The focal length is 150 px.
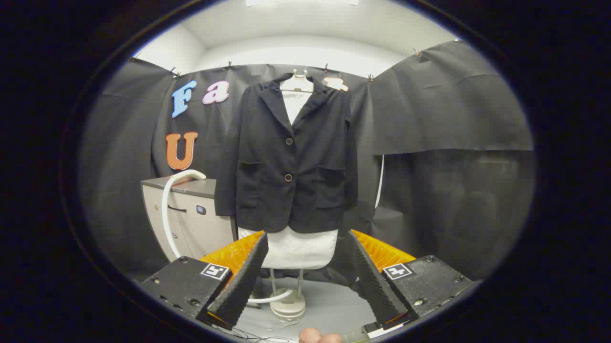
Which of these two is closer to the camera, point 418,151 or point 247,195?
point 247,195

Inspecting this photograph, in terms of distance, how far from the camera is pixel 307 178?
486 millimetres

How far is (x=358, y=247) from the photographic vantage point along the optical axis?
0.351 feet

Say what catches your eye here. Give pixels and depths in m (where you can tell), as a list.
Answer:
- grey floor (334, 304)
- white hanger (296, 83)
- grey cabinet (191, 209): 0.421 m
- white ironing form (296, 250): 0.461 m
- dark buttoned blazer (291, 157): 0.482 m

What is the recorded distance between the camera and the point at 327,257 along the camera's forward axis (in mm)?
494

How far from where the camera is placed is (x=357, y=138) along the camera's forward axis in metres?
1.07

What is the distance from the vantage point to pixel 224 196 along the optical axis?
0.44 m

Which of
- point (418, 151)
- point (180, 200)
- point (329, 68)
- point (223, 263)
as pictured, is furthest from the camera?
point (329, 68)

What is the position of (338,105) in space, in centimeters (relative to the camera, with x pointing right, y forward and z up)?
(11.1, 53.3, 30.3)

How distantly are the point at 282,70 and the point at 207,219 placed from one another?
1248 millimetres

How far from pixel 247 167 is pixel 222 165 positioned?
0.09 meters

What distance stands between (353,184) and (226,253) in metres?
0.56

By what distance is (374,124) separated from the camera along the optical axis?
1.01 meters

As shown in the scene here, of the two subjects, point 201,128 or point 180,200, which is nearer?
point 180,200

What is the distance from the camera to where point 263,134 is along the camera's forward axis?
0.47 metres

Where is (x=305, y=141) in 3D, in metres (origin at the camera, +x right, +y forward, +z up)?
(-0.014, 0.495, 0.121)

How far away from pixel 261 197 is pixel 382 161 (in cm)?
93.9

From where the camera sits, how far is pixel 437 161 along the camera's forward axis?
555mm
